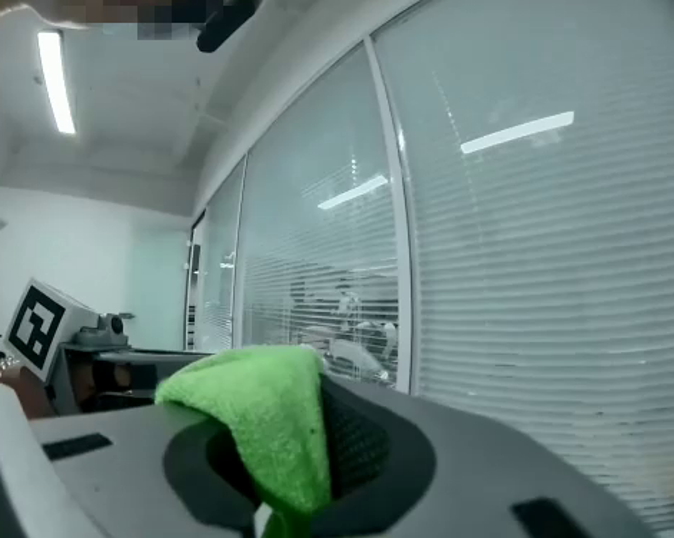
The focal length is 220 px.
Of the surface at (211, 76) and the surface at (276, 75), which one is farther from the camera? The surface at (211, 76)
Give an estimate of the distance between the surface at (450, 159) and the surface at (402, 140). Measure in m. 0.16 meters
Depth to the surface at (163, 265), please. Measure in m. 2.38 meters
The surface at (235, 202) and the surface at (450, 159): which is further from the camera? The surface at (235, 202)
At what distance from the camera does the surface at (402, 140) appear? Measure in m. 0.57 meters
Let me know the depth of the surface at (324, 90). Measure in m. 0.84 meters
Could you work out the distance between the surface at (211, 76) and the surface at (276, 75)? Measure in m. 1.08 meters
